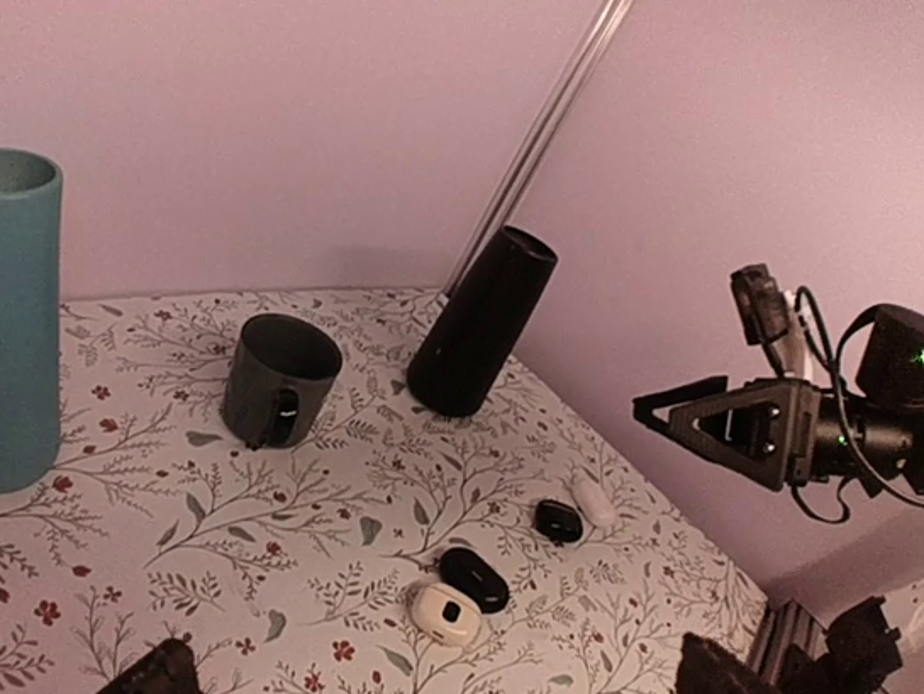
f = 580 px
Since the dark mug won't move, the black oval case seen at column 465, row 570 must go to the left in the image to meet it.
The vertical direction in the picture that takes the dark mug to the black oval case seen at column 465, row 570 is down.
